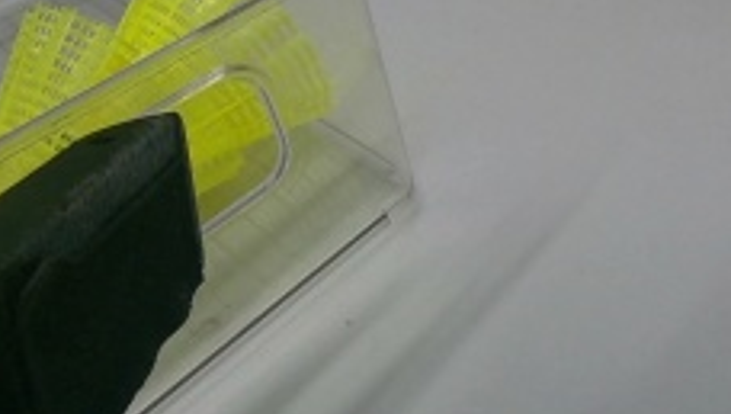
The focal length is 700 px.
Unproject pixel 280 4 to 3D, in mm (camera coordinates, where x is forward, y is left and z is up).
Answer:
(139, 16, 40)

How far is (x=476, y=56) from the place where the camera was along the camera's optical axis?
242 millimetres

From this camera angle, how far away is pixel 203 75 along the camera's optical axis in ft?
0.450

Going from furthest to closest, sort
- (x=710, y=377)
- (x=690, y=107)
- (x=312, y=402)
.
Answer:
(x=690, y=107) > (x=312, y=402) > (x=710, y=377)

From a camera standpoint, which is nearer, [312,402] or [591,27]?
[312,402]

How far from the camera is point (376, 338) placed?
0.171 metres

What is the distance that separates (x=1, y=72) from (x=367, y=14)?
0.706 feet

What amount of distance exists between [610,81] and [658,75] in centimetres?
1.5

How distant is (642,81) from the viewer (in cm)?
21.1

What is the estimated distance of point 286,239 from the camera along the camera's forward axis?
181 millimetres

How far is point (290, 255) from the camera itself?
18.6 cm

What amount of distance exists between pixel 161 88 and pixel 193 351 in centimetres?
7.6

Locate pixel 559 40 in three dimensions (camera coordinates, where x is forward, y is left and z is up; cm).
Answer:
(23.6, -6.8, 5.9)

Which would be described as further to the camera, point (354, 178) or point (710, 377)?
point (354, 178)

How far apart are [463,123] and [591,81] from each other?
0.044m

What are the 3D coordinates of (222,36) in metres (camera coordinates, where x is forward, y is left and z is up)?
(0.135, 0.026, 0.032)

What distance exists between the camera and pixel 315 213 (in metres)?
0.181

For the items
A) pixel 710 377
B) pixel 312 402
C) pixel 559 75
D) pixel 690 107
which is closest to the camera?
pixel 710 377

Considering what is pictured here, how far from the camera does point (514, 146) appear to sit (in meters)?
0.205

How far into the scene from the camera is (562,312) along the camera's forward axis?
0.162 m

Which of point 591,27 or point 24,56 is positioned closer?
point 24,56

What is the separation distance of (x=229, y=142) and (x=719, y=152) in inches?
5.17
